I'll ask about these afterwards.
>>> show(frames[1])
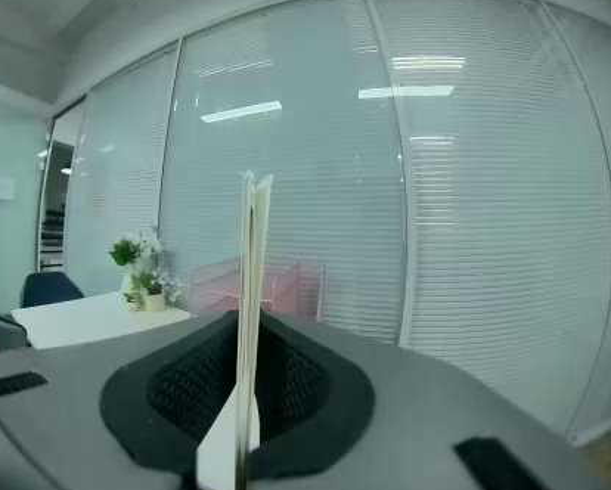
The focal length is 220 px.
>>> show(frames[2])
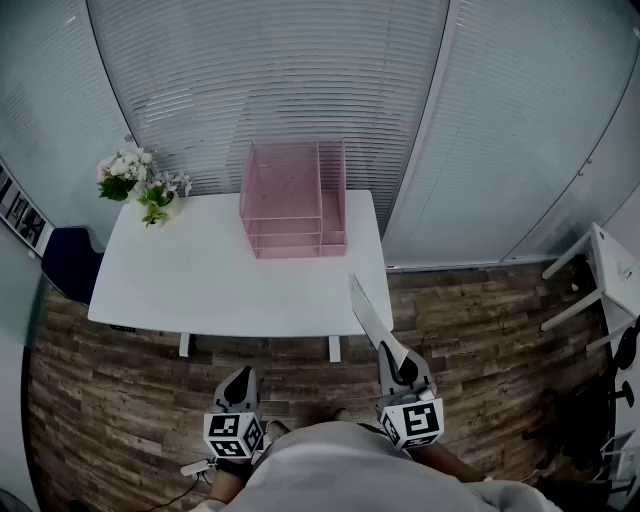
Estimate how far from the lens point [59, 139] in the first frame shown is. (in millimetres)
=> about 1457 mm
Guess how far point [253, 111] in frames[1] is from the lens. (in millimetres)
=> about 857 mm
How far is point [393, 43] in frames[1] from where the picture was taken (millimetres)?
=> about 738 mm
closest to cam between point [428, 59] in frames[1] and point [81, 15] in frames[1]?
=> point [428, 59] in frames[1]
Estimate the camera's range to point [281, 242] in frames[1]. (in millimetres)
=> about 869 mm
